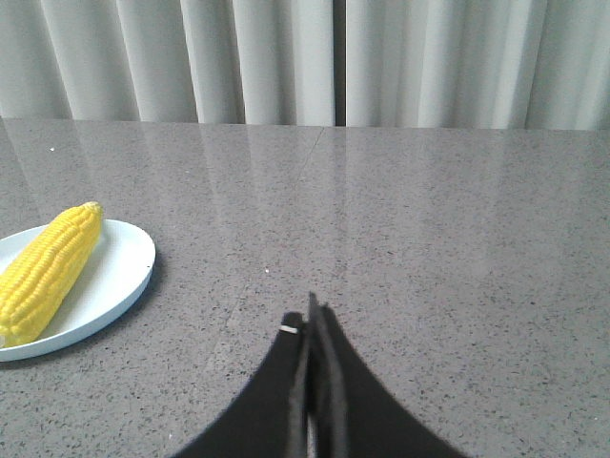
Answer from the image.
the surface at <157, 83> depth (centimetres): 81
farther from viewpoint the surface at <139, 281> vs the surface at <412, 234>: surface at <412, 234>
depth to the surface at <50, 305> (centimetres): 37
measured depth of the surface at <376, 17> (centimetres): 69
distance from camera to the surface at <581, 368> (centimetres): 32
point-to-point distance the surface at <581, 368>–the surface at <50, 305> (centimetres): 39
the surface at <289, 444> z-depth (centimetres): 6
